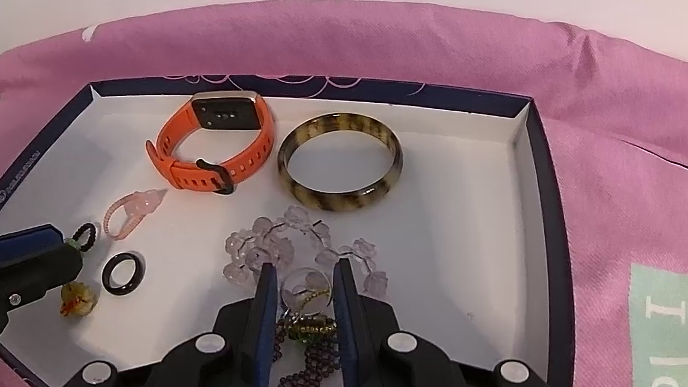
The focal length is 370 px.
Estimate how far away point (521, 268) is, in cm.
13.2
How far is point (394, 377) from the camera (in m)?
0.07
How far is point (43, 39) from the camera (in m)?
0.37
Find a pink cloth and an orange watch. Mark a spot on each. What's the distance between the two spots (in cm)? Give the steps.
Pink cloth: at (607, 98), depth ~ 18.7 cm
Orange watch: at (208, 109), depth ~ 20.9 cm
Difference across the image ~ 26.6 cm
Depth difference = 20.9 - 18.7 = 2.2 cm
Straight-line distance = sqrt(difference across the image**2 + depth difference**2) = sqrt(26.6**2 + 2.2**2) = 26.7 cm
